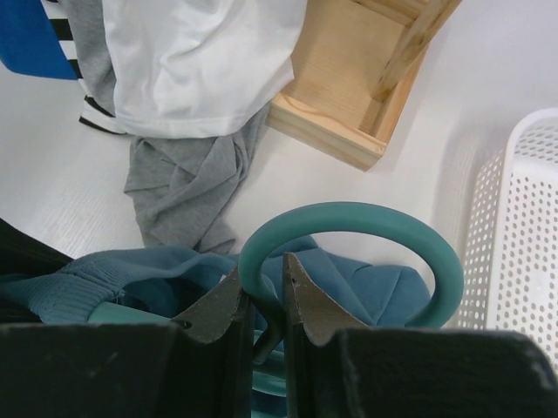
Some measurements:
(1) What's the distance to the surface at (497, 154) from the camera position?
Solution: Depth: 36.1cm.
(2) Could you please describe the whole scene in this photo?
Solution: A dark gripper is in the foreground, with a teal plastic loop and a piece of teal fabric close to it. Behind them, grey, white, striped and blue fabrics lie on a pale surface. A light wooden item stands at the top and a white perforated basket is at the right.
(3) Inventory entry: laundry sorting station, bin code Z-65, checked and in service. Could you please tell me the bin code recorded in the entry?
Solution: Z-65
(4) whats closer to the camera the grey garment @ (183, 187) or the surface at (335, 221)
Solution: The surface at (335, 221) is closest.
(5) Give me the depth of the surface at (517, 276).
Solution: Roughly 40.0cm from the viewpoint.
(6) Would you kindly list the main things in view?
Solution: Dark gripper, teal plastic loop, several fabrics, wooden item, white basket
